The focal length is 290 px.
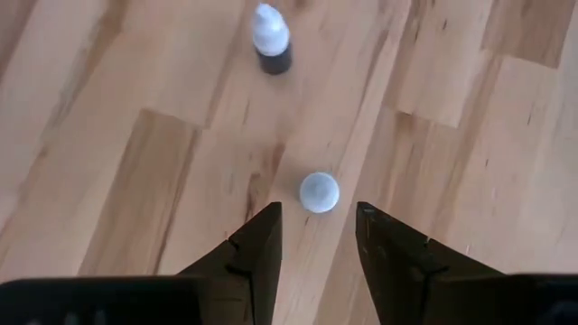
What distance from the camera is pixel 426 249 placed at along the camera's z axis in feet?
0.22

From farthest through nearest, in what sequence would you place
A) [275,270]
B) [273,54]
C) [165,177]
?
1. [165,177]
2. [273,54]
3. [275,270]

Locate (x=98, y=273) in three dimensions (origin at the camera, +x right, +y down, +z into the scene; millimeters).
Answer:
(-109, 62, 163)

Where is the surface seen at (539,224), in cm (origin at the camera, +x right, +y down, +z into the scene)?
(13.3, 3.3, 15.6)

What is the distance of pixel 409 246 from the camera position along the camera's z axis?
0.07 metres

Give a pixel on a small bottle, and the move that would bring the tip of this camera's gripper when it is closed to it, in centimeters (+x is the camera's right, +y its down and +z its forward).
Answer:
(318, 191), offset (0.1, -0.6, 1.9)

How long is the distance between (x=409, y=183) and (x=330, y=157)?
4.6 cm

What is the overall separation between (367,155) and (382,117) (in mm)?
23

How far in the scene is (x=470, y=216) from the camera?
158 millimetres

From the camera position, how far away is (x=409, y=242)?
0.234 feet

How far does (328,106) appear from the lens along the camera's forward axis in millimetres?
167

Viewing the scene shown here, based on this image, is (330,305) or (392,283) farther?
(330,305)

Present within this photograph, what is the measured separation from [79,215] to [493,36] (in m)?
0.26

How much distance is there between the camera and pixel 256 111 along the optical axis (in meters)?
0.17

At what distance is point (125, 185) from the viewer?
0.548ft

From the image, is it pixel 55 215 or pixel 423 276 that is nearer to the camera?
pixel 423 276

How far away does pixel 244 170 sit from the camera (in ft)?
0.54

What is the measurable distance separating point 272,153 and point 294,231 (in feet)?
0.15
